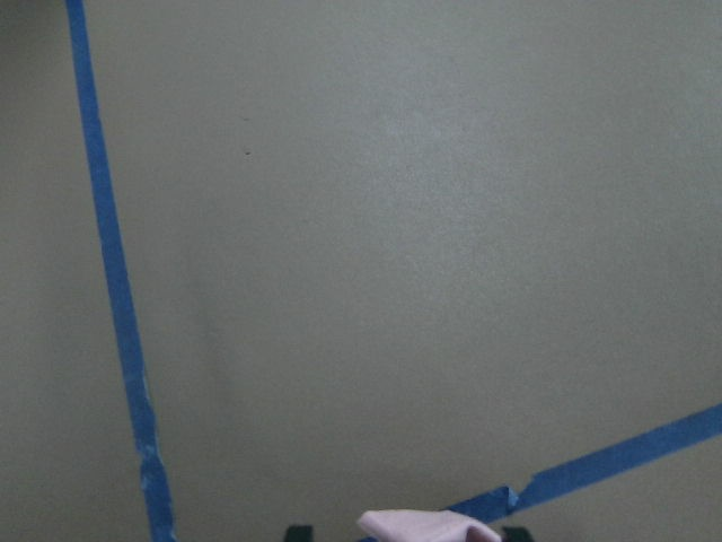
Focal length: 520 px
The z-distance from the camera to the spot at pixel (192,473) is 0.205m.
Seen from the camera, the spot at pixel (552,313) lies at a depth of 0.219m.
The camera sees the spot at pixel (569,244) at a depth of 0.231m.
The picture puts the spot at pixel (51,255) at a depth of 0.250m.
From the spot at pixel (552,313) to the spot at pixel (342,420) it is 0.098m.
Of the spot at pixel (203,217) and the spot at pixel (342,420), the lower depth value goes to the spot at pixel (342,420).
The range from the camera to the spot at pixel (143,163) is 0.267m.
